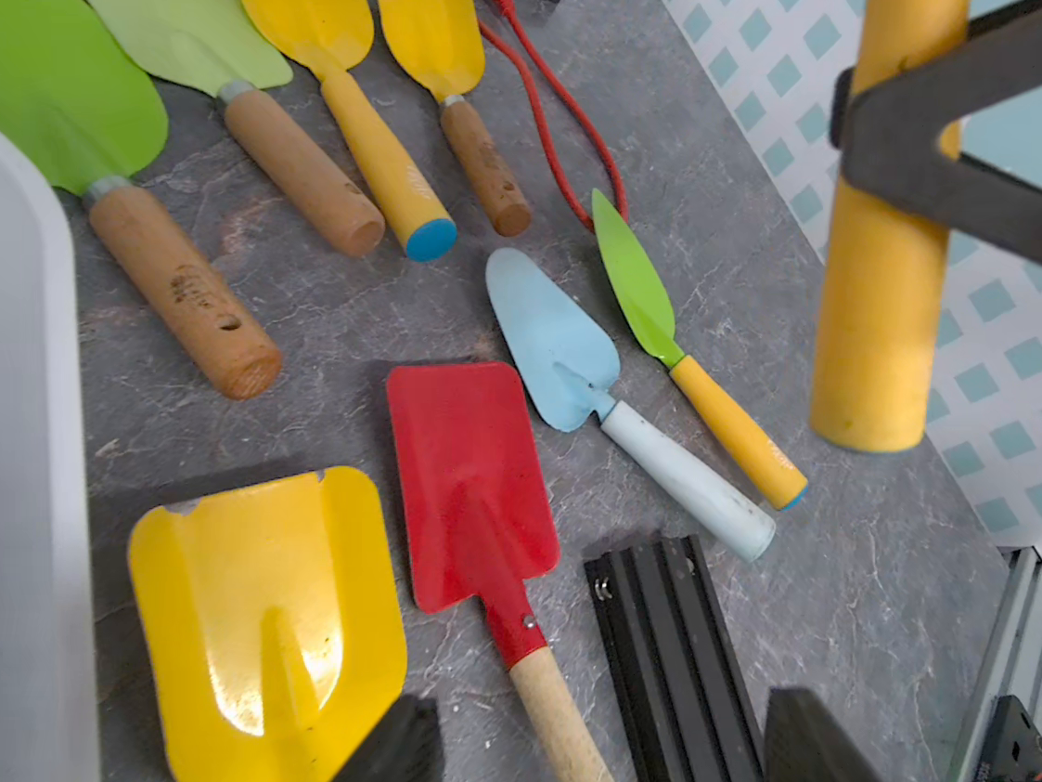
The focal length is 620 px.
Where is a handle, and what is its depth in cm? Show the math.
Pixel: (688, 478)
Endpoints: (609, 415), (767, 547)
Size in the image = √((767 - 609)² + (547 - 415)²) = 206 px
Physical size ≈ 10.1 cm
Depth = focal length × physical size / size in the image = 620 × 10.1 / 206 = 30.4 cm
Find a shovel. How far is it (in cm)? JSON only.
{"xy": [483, 544], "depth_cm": 25.2}
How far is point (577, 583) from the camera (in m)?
0.28
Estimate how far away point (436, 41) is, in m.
0.37
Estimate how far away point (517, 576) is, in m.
0.25
